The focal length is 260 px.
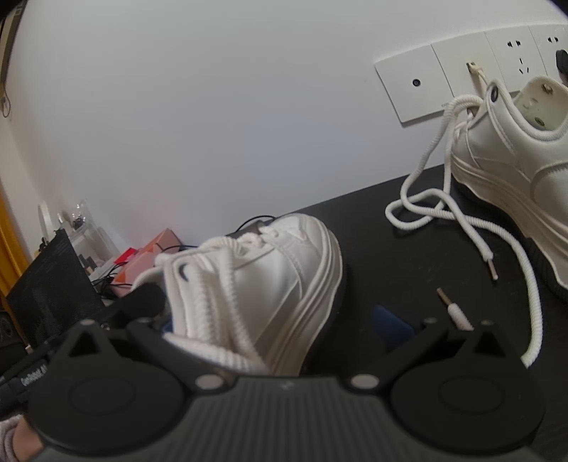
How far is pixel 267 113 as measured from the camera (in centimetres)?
36.6

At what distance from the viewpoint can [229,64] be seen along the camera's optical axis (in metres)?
0.335

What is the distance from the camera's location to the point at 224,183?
472mm

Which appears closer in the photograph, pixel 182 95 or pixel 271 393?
pixel 271 393

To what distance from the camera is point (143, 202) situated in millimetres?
594

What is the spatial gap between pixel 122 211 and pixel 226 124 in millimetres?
466

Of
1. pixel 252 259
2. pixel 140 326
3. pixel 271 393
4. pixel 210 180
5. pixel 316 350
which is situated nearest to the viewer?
pixel 271 393

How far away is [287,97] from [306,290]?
0.975 ft

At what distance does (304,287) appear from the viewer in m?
0.166

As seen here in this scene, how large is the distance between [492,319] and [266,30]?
41.6 cm

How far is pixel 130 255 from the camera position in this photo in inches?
27.22

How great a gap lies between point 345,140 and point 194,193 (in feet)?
1.050

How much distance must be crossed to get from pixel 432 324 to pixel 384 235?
0.175m

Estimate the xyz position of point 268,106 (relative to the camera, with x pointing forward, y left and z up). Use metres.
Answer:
(0.360, 0.026, 0.203)

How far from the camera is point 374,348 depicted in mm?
153

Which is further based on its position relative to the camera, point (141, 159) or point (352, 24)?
point (141, 159)

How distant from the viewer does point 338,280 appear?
0.200m

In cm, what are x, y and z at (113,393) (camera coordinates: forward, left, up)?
(4.3, 3.9, -3.5)

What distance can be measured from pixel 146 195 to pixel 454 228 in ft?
2.052

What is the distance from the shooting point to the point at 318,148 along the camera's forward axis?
1.224 feet

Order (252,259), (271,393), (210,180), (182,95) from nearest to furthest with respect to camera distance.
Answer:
(271,393) < (252,259) < (182,95) < (210,180)

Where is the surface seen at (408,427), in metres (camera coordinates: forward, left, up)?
(0.038, -0.024, -0.037)

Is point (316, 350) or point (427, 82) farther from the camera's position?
point (427, 82)
